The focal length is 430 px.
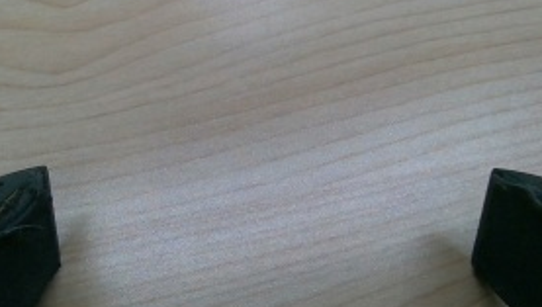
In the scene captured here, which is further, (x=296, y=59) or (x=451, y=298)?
(x=296, y=59)

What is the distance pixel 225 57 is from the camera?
121mm

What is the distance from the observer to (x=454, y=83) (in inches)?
4.89

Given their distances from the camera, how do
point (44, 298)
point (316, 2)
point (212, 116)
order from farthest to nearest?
point (316, 2), point (212, 116), point (44, 298)

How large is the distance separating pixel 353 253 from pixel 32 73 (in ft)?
0.320

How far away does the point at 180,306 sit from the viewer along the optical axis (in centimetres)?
9.0

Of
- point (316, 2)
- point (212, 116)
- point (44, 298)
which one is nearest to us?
point (44, 298)

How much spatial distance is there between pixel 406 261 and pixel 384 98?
4.4cm

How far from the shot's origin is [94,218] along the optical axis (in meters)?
0.097

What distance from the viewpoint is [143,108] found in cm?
11.1

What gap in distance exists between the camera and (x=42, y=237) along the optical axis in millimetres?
74

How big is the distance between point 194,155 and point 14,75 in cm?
5.7

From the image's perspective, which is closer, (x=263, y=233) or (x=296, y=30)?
(x=263, y=233)

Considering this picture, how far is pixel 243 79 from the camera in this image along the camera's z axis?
118 millimetres

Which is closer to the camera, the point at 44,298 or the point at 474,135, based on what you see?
the point at 44,298

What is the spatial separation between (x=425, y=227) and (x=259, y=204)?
0.040m

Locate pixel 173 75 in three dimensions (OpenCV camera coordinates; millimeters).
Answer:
(-27, -22, 117)

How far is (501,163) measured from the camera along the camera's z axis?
11.4cm

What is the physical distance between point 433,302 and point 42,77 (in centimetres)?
11.4

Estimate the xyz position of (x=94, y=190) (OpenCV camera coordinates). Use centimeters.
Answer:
(-4.3, 0.9, 10.0)

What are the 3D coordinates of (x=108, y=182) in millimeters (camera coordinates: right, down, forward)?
(-40, 7, 101)

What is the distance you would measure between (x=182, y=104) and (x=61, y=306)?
5.8cm

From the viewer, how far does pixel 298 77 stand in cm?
12.0
